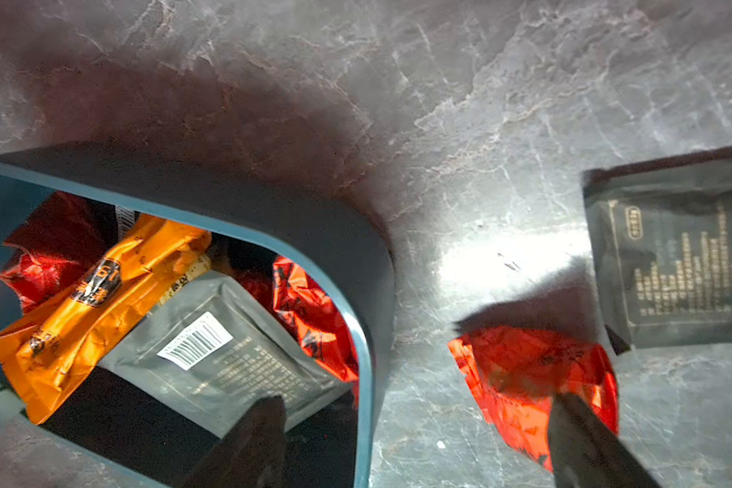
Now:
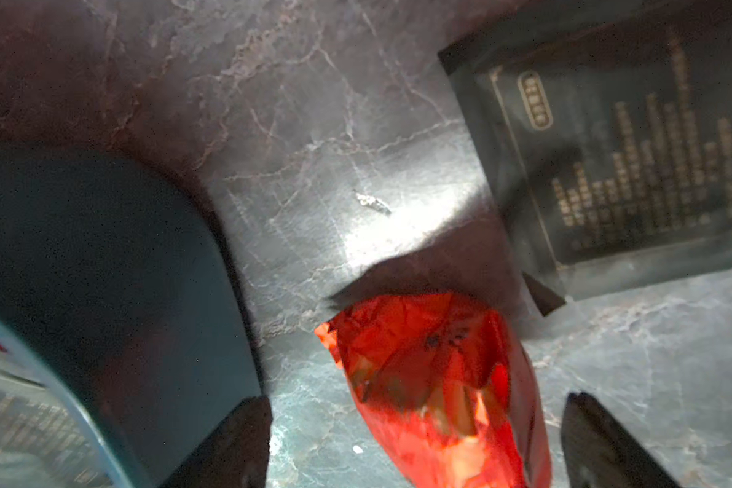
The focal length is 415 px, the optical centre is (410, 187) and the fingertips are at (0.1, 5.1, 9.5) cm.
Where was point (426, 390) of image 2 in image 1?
[554, 386]
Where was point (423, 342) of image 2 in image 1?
[539, 359]
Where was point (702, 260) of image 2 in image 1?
[722, 334]
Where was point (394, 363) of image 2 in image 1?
[520, 370]
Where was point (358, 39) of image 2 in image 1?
[529, 167]
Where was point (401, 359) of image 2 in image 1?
[525, 368]
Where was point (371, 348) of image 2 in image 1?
[500, 359]
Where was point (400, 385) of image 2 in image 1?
[531, 382]
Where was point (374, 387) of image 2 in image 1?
[509, 383]
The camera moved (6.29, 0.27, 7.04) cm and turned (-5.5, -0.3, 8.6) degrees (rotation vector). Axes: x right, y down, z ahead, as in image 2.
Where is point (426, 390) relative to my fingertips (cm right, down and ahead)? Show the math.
In image 1: (554, 386)
Lens distortion: small
Without the rotation = (554, 386) rotated by (5.5, 0.3, -8.6) degrees = (575, 317)
Disparity in x = 575 - 426 = 149 px
Pixels from centre = 575 - 410 = 165 px
Depth = (focal length · move right - pixels from centre · move ahead) / disparity = (415 · 6.29 - 165 · 7.04) / 149 = (2610.35 - 1161.6) / 149 = 1448.75 / 149 = 9.7 cm
Right of the camera ≈ 0.4 cm
Down from the camera ≈ 4.4 cm
Offset = (right, down, depth) - fingertips = (0.4, 4.4, 9.7) - (0.1, 5.1, 9.5) = (0.3, -0.7, 0.2) cm
Between the fingers? yes
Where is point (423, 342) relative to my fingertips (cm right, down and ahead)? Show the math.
In image 1: (539, 359)
Lens distortion: small
Without the rotation = (539, 359) rotated by (5.5, 0.3, -8.6) degrees = (558, 294)
Disparity in x = 558 - 423 = 135 px
Pixels from centre = 558 - 410 = 148 px
Depth = (focal length · move right - pixels from centre · move ahead) / disparity = (415 · 6.29 - 148 · 7.04) / 135 = (2610.35 - 1041.92) / 135 = 1568.43 / 135 = 11.6 cm
Right of the camera ≈ 0.3 cm
Down from the camera ≈ 4.0 cm
Offset = (right, down, depth) - fingertips = (0.3, 4.0, 11.6) - (0.1, 5.1, 9.5) = (0.2, -1.1, 2.1) cm
Between the fingers? no
